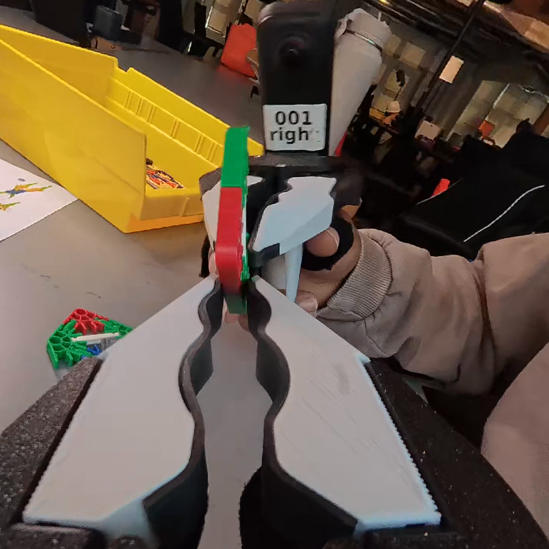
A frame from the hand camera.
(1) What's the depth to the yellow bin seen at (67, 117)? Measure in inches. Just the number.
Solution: 16.1
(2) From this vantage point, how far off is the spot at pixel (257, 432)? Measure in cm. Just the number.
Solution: 26.7
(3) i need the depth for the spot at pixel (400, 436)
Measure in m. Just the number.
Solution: 0.077
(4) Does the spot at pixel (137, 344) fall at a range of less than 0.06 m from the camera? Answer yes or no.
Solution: No
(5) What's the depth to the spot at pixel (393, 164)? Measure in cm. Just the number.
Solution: 469.9
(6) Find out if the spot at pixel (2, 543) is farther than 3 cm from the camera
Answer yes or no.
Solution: Yes
